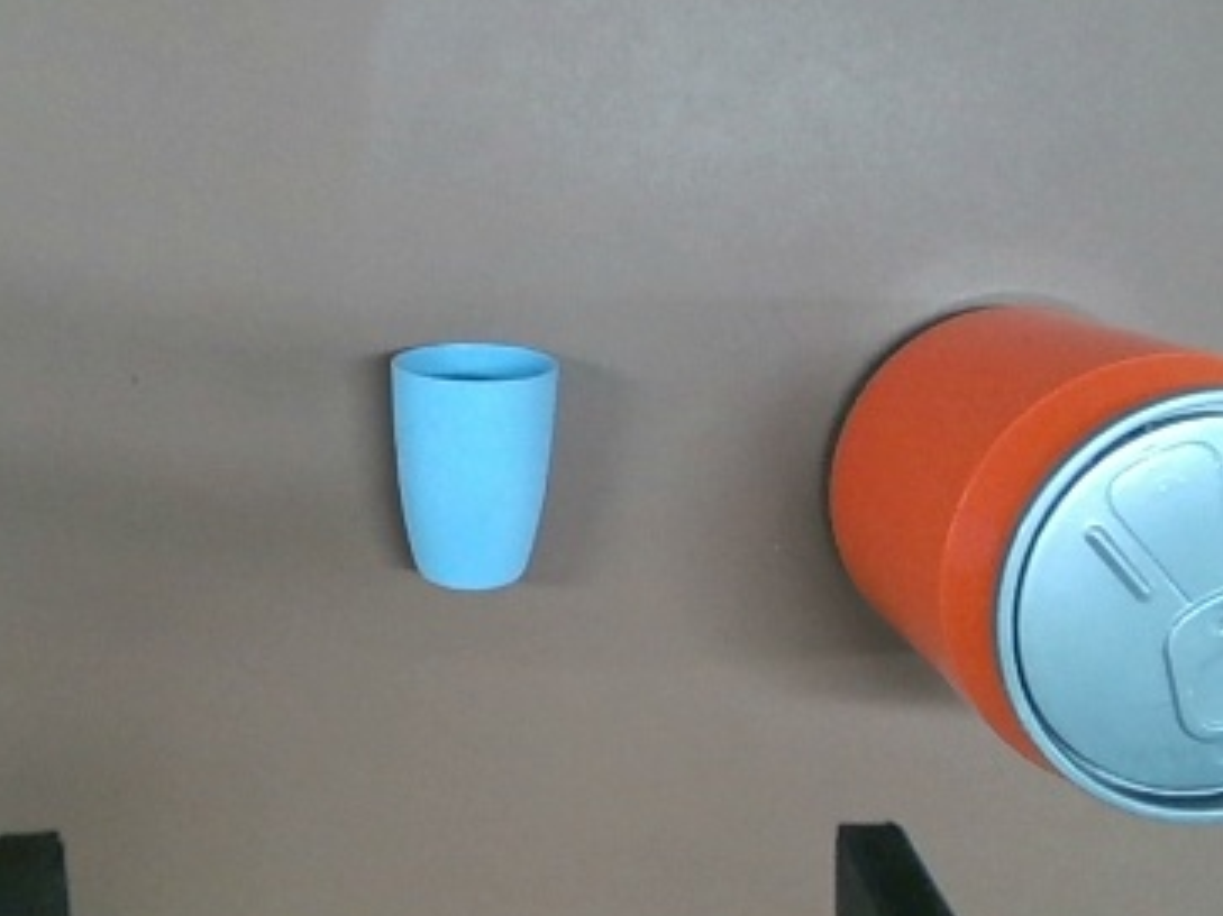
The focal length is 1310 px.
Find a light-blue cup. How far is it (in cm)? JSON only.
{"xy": [469, 402], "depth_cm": 58.9}
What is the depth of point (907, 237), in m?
0.655
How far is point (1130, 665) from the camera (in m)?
0.468
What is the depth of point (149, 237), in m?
0.642
